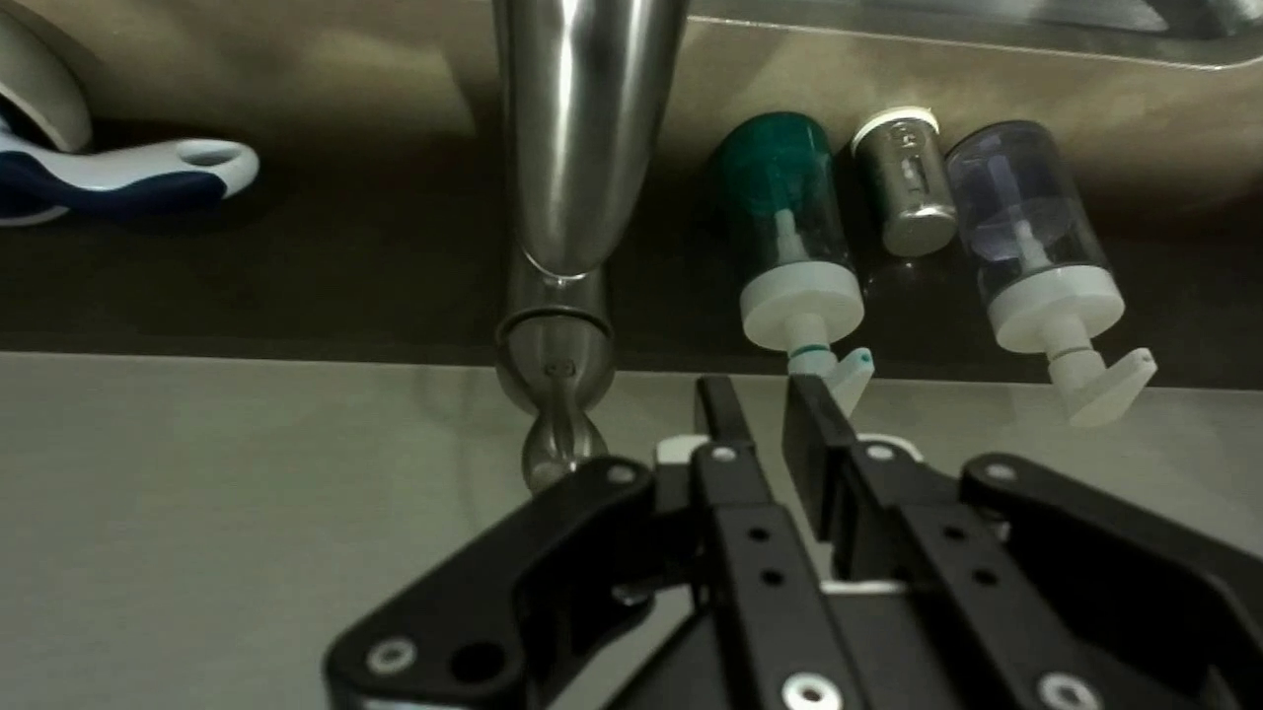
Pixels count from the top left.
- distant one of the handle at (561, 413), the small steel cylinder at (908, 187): The small steel cylinder.
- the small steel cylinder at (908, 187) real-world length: 8 centimetres.
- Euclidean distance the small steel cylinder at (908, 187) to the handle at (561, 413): 22 centimetres.
